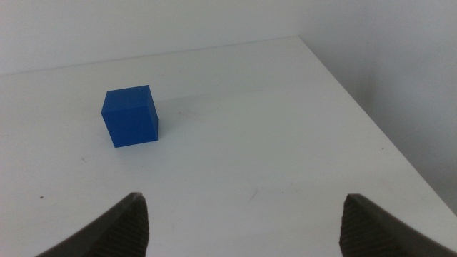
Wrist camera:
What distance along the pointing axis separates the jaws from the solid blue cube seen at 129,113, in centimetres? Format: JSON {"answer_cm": 24.3}
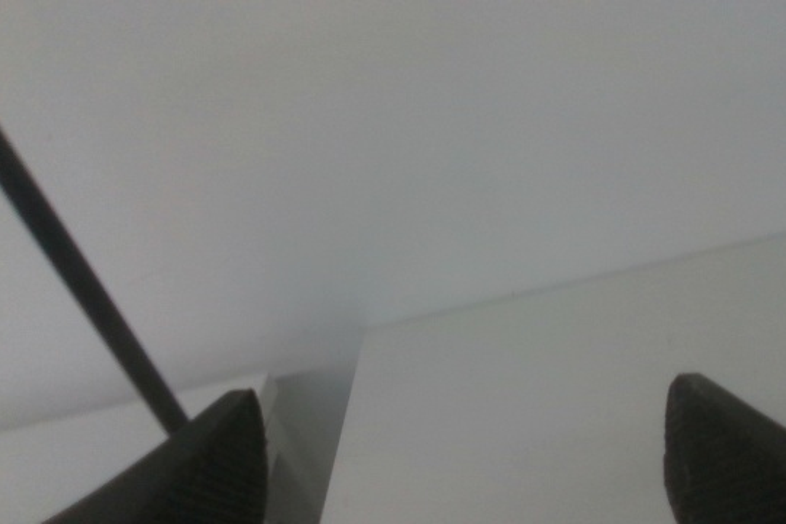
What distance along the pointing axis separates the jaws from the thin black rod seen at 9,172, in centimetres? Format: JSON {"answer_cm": 28.3}
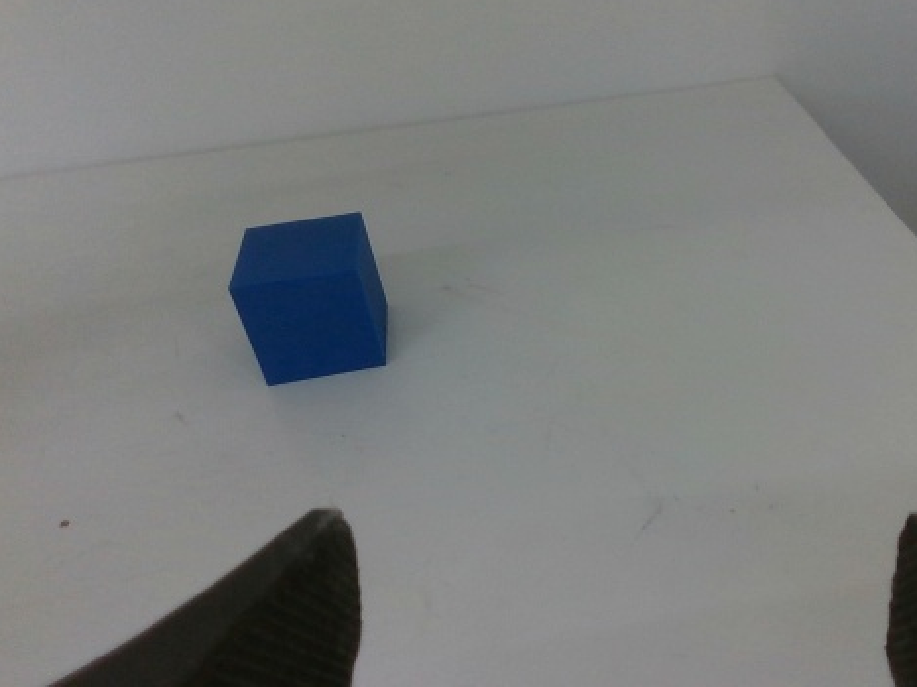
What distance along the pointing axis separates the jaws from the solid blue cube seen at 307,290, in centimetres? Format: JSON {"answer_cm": 24.2}
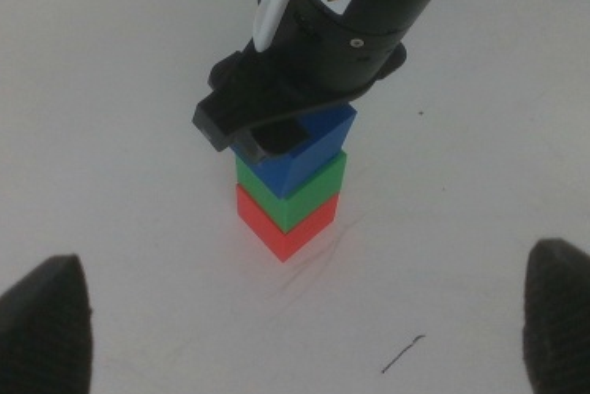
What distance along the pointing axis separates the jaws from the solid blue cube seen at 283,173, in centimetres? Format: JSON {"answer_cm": 26.5}
